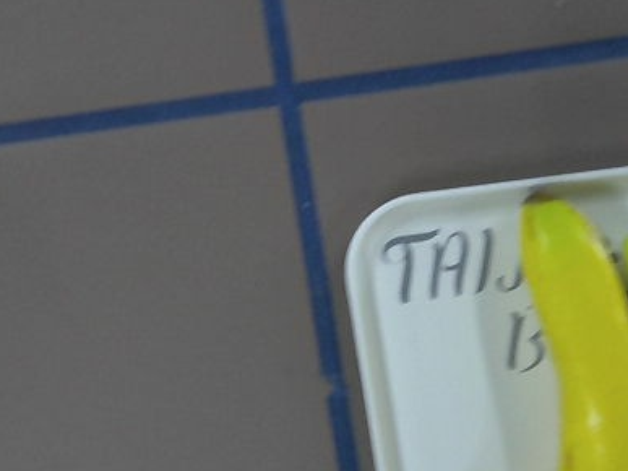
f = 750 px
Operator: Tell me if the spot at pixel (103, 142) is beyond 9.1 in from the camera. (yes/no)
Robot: yes
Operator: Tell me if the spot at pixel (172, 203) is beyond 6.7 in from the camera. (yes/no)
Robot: yes
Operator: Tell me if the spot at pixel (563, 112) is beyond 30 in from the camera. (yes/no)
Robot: no
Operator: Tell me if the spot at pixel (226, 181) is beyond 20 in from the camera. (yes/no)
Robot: no
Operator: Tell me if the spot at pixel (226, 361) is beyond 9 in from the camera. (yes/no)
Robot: yes
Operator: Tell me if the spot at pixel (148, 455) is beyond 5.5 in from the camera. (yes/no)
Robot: yes
